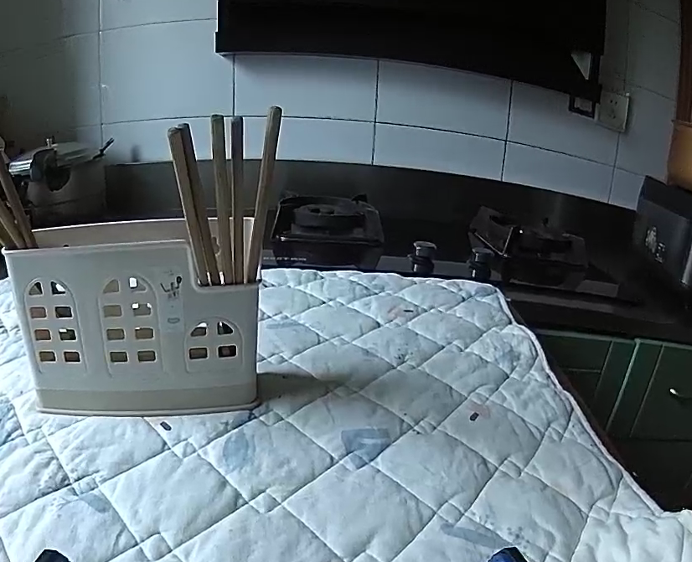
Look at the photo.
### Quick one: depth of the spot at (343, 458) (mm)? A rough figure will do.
363 mm

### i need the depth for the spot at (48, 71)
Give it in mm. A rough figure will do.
1101 mm

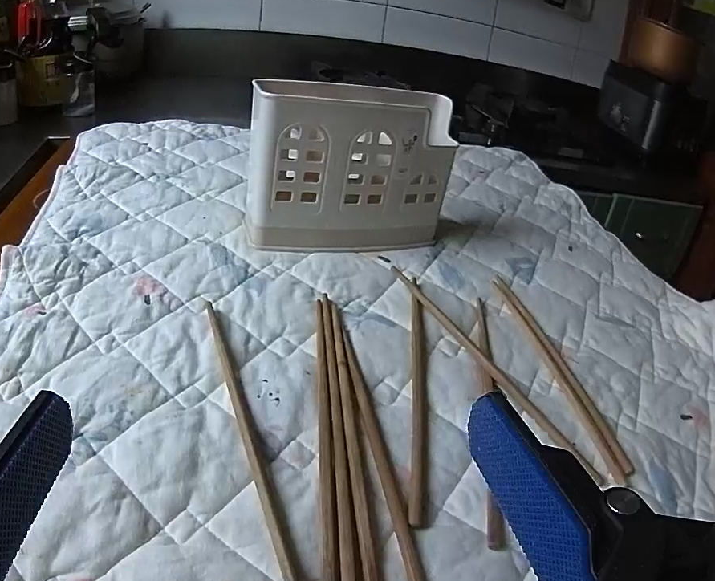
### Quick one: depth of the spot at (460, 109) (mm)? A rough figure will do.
1294 mm

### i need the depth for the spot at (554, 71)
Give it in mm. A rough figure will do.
1398 mm

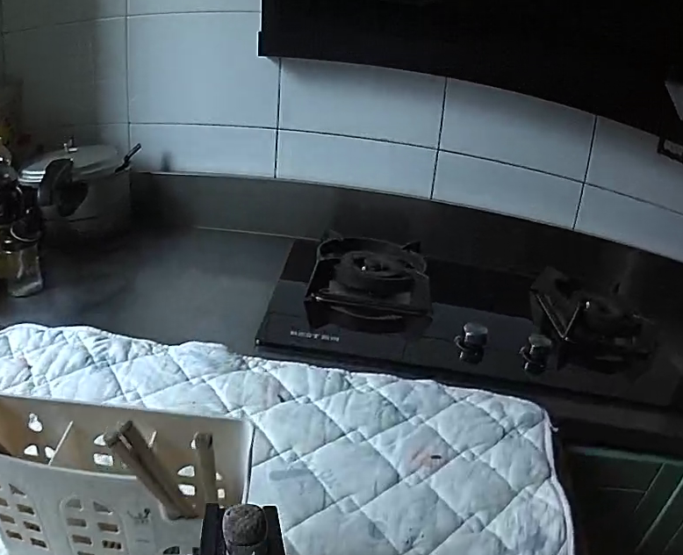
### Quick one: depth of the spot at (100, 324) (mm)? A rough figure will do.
754 mm

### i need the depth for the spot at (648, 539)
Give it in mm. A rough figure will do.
769 mm

